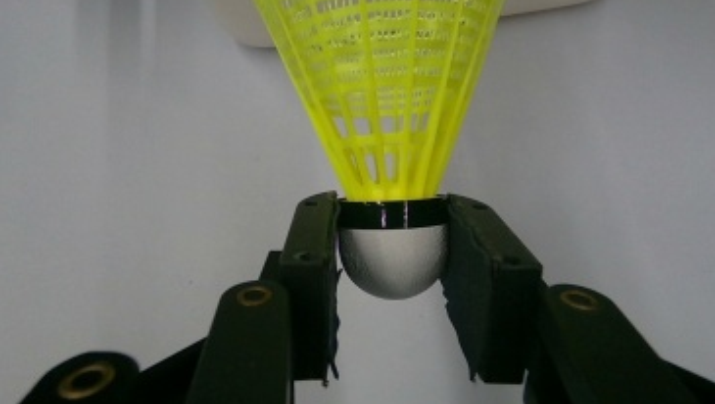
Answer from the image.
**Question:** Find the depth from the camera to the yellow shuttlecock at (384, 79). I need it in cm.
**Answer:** 9 centimeters.

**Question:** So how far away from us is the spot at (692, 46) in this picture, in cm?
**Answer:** 25 centimeters.

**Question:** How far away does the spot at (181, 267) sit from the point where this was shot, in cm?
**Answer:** 22 centimeters.

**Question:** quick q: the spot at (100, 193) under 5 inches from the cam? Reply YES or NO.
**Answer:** NO.

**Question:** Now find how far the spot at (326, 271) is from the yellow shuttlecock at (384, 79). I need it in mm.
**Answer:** 41 millimeters.

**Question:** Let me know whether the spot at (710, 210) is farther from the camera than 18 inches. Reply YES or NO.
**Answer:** NO.

